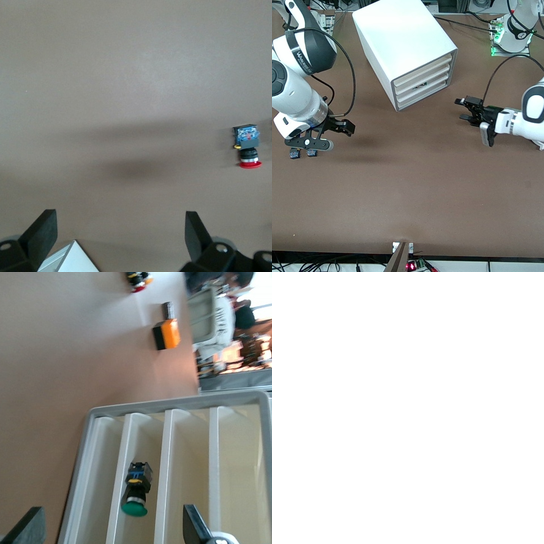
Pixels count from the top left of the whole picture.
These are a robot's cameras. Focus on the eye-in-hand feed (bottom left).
Measure longest side of the button at (135, 492).
1: 4.3 cm
2: 8.2 cm
3: 30.0 cm
4: 15.7 cm
2: 8.2 cm
Looking at this photo, what's the depth of the button at (135, 492)?
1: 23.5 cm
2: 52.3 cm
3: 35.1 cm
4: 15.8 cm
3: 35.1 cm
